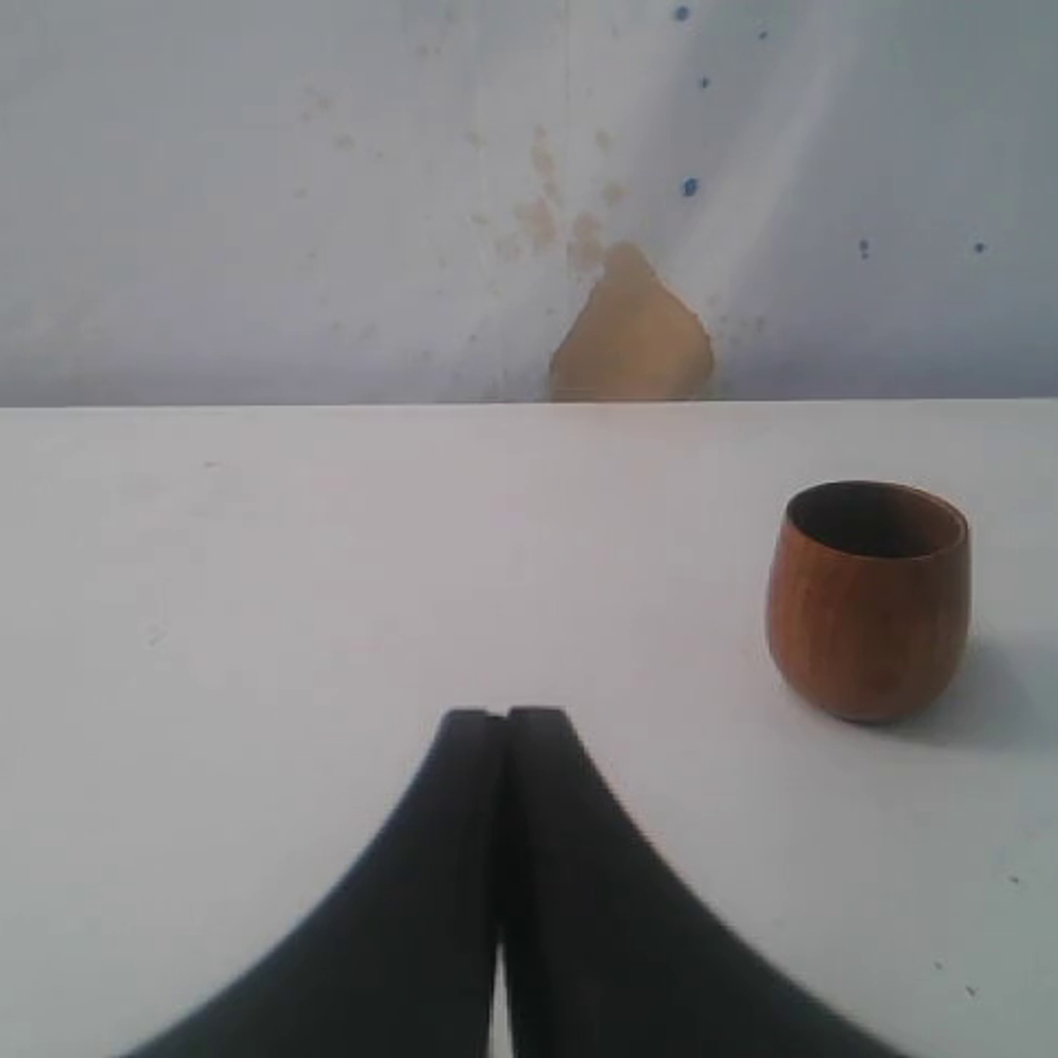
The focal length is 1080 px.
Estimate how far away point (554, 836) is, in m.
0.09
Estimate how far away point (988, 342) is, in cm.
74.3
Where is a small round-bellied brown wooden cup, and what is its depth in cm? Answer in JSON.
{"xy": [869, 598], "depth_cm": 37.2}
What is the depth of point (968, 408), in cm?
68.7
